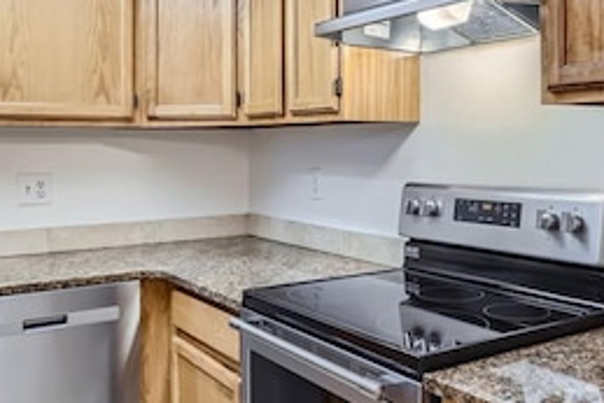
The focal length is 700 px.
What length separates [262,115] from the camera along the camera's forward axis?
2.52 m

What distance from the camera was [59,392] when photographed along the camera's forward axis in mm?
2292

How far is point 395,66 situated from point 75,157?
4.67ft

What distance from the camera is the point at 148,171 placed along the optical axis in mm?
3041

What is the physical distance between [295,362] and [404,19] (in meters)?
0.89

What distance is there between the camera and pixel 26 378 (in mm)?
2235

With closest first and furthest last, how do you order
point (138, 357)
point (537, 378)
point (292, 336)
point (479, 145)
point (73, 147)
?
point (537, 378) < point (292, 336) < point (479, 145) < point (138, 357) < point (73, 147)

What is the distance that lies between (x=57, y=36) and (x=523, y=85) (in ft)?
5.53

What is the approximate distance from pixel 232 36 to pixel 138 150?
0.69 m

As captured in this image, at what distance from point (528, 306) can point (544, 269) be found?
0.10 meters

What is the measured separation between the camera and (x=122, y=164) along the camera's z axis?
299 centimetres

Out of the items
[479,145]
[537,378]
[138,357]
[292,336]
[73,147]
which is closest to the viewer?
[537,378]

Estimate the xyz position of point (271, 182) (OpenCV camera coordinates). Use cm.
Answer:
(-12, -9, 309)

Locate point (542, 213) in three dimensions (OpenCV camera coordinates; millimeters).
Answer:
(591, 27, 1661)

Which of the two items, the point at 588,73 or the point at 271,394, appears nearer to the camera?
the point at 588,73

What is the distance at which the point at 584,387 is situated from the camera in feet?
3.72

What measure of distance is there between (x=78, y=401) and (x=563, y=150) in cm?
168

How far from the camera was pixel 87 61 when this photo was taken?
104 inches

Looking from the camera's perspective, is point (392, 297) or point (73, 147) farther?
point (73, 147)

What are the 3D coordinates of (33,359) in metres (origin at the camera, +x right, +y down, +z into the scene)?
(-0.81, 0.48, 2.25)

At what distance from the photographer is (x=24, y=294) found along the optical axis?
2.22 m

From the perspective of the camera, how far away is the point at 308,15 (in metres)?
2.26

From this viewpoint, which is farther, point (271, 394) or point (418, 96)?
point (418, 96)
